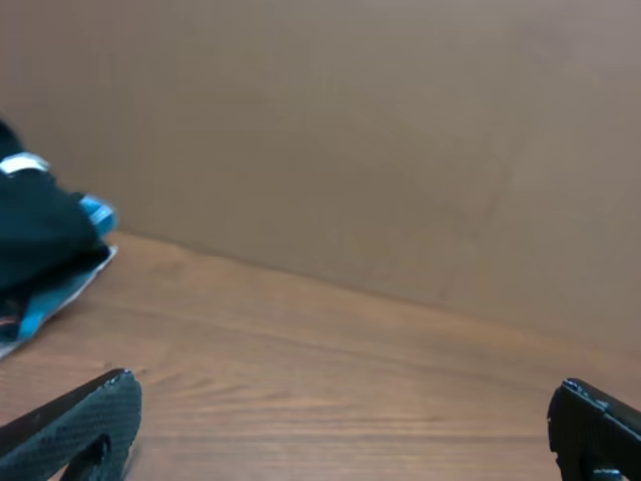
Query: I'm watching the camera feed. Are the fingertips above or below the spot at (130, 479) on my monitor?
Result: above
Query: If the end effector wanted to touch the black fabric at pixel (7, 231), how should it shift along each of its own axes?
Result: left 10.7 inches, down 2.8 inches, forward 9.4 inches
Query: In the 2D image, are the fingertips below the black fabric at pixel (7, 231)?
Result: yes
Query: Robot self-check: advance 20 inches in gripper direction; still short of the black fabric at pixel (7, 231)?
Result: no
